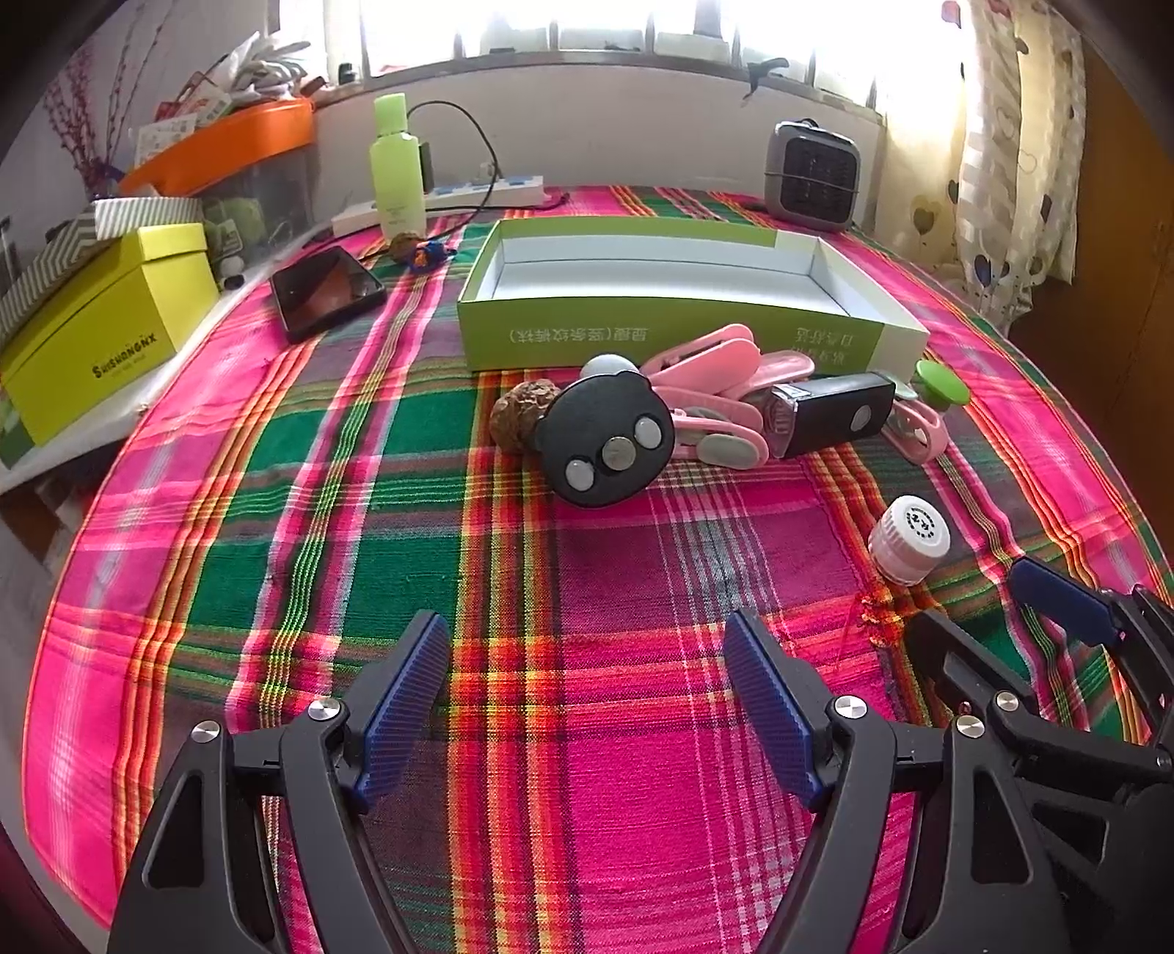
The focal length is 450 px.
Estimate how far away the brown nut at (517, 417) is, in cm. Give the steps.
Real span ≈ 2.8 cm
Edge pixels: (502, 450), (536, 380)
Span in pixels = √((536 − 502)² + (450 − 380)²) = 78 px
Depth = focal length × real span / span in pixels = 450 × 2.8 / 78 = 16.2 cm
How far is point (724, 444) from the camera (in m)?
0.152
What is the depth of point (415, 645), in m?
0.095
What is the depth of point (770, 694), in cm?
8.3
